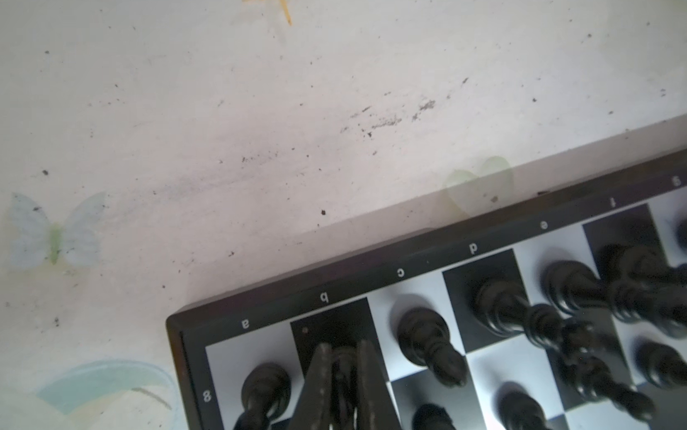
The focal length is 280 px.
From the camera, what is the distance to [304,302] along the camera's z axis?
0.11 m

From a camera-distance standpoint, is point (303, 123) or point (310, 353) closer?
point (310, 353)

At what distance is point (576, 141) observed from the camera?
0.448 ft

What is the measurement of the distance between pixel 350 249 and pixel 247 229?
48mm

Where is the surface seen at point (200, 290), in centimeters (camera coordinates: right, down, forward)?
(-6.3, 3.1, 12.7)

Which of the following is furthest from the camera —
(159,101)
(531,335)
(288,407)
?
(159,101)

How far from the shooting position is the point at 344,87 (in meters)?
0.13

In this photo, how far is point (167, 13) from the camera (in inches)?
5.20

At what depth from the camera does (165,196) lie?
12.8 centimetres

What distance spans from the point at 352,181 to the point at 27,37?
0.17m

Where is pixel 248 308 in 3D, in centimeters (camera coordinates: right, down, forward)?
(-3.7, 3.4, 11.1)

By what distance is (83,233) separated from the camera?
0.414 feet

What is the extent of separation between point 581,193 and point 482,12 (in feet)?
0.31

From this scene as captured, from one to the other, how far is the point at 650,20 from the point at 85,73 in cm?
28.5

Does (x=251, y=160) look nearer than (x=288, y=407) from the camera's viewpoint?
No

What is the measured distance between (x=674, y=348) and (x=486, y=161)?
97mm

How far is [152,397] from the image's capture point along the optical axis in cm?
12.5

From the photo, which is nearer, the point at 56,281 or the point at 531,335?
the point at 531,335

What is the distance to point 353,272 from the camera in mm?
113

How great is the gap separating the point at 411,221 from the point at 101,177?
14.3 cm

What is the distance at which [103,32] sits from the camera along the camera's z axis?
13.1 cm

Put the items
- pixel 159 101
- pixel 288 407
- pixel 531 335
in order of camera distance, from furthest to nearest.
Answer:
pixel 159 101, pixel 288 407, pixel 531 335

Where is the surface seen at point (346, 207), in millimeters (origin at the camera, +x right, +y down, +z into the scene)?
(2, -4, 131)
